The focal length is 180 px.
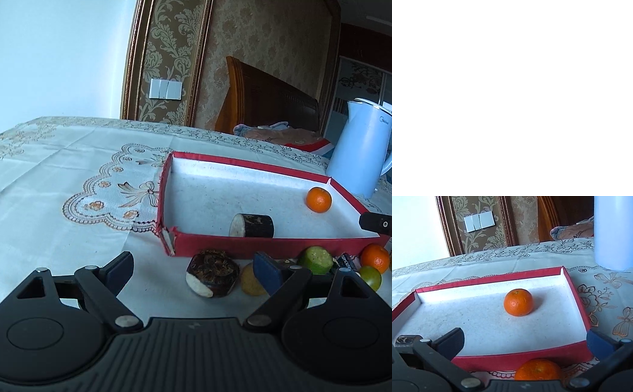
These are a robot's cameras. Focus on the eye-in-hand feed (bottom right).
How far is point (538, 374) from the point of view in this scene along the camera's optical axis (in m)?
0.15

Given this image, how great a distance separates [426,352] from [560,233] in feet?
3.78

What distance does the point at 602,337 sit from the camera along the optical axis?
0.10 metres

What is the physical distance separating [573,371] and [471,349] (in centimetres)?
12.9

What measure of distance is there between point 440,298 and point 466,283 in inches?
2.80

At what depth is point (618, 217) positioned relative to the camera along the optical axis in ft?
0.98

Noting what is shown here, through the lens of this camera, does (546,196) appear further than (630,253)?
Yes

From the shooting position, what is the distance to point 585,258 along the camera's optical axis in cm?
42.8

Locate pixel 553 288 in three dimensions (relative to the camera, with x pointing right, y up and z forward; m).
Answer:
(0.072, 0.010, 0.323)

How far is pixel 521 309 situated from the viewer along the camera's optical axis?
0.850 feet

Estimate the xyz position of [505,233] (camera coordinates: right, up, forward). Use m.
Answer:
(-0.049, 0.369, 1.107)

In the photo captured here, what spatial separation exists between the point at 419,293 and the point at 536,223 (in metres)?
1.09

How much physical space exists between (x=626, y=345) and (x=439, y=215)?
3.330 ft

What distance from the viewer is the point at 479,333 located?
0.26 metres

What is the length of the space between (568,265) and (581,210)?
1.14 metres

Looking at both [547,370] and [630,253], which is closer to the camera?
[547,370]

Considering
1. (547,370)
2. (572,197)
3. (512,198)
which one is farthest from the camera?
(572,197)

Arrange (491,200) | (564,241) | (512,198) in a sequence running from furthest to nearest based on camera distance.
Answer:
(512,198), (491,200), (564,241)

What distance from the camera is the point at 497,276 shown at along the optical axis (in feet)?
1.12

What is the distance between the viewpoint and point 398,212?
807 mm

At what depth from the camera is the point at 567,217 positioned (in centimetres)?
122.0

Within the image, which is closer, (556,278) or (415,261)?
(556,278)

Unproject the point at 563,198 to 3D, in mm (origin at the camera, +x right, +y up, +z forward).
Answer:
(364, 693, 1185)
